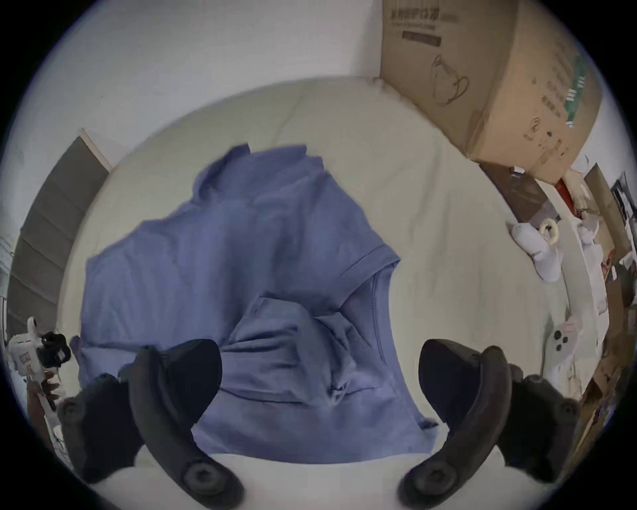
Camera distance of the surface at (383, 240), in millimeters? The camera is 199 mm from the surface at (383, 240).
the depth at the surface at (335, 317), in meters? 0.168 m, roughly.
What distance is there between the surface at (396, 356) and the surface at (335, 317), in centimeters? About 7.0 cm.
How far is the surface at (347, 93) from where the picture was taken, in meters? It's 0.403 m away.
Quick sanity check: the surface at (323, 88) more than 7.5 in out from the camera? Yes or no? yes
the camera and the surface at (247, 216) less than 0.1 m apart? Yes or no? no
